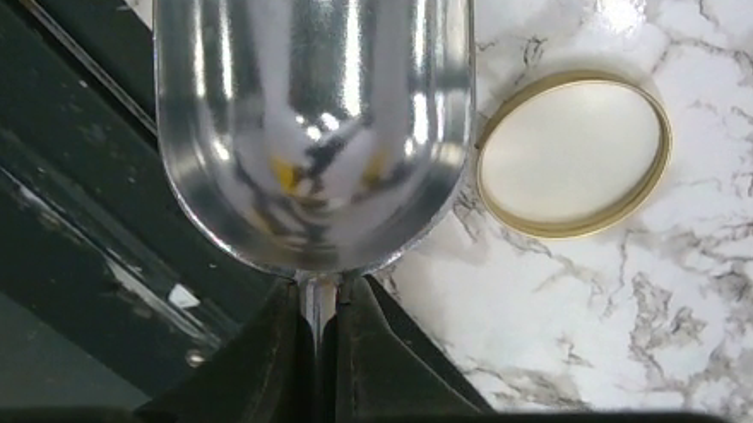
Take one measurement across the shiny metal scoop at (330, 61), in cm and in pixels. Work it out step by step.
Real size ≈ 5.5 cm
Edge pixels: (156, 61), (471, 61)
Apparent size = 471 - 156 = 315 px
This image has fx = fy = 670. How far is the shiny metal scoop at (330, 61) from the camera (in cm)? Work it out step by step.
Depth = focal length * real size / apparent size = 670 * 5.5 / 315 = 11.7 cm
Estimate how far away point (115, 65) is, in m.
0.281
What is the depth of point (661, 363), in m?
0.399
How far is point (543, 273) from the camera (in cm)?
35.4
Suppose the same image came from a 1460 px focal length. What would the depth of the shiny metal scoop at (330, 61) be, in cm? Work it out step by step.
Depth = focal length * real size / apparent size = 1460 * 5.5 / 315 = 25.5 cm
